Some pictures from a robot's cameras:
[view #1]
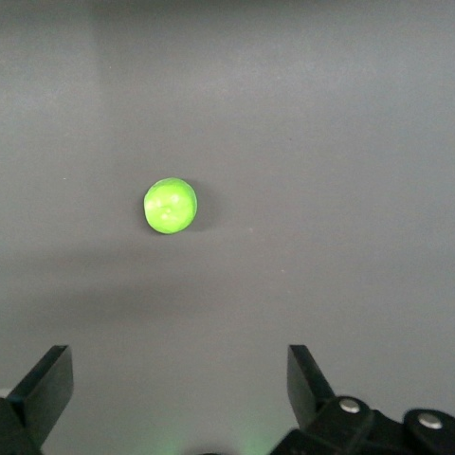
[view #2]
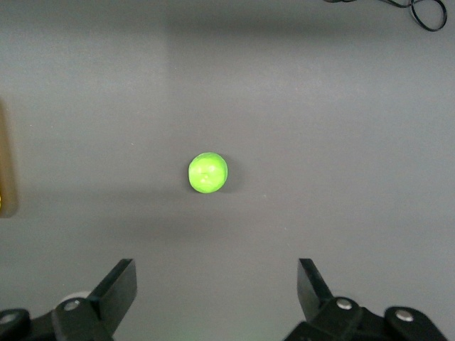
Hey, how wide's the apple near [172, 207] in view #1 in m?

approx. 0.078 meters

